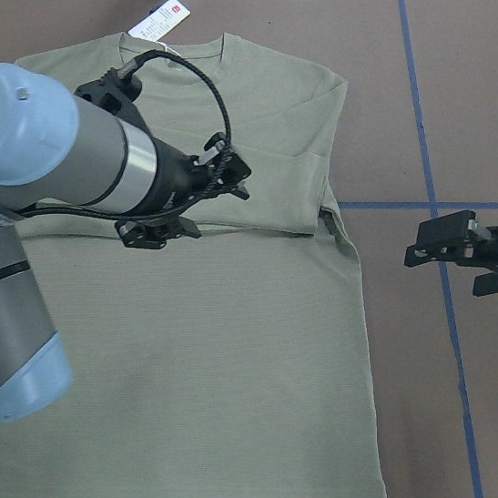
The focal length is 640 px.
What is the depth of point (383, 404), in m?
0.799
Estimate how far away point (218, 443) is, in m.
0.785
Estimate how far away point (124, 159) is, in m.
0.477
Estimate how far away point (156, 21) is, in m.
1.009
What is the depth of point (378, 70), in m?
0.986
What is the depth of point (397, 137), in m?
0.940
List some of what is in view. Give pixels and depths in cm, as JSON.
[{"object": "white paper hang tag", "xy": [167, 15], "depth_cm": 101.7}]
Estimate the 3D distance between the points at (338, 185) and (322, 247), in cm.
10.4
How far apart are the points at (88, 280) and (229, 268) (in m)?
0.191
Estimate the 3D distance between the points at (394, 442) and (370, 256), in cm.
25.1
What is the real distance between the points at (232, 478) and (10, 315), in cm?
41.0
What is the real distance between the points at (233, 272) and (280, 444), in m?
0.232
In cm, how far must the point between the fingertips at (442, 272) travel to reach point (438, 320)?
19.2
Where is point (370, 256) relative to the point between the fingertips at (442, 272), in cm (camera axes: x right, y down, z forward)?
-1.2, -2.5, 20.1
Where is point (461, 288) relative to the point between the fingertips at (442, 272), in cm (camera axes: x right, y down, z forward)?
10.5, 1.8, 18.3
